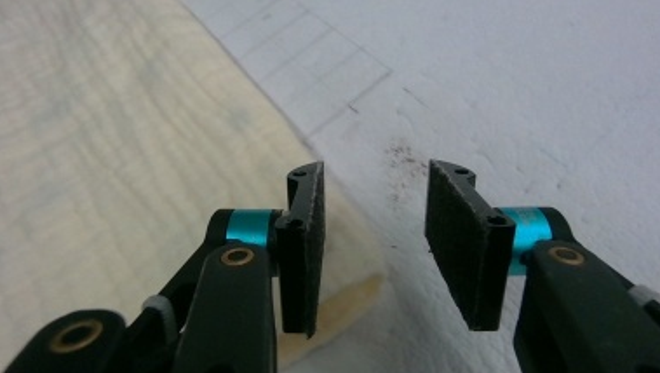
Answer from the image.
So how far away from us is point x=443, y=39 in this picture? (Unit: cm)
15.9 centimetres, roughly.

Report the point-to-point distance between point x=112, y=189 and point x=507, y=107. (Unit: cm)
About 16.0 centimetres, straight-line.

Are the camera and point x=507, y=107 separated by more than 10 centimetres?
yes

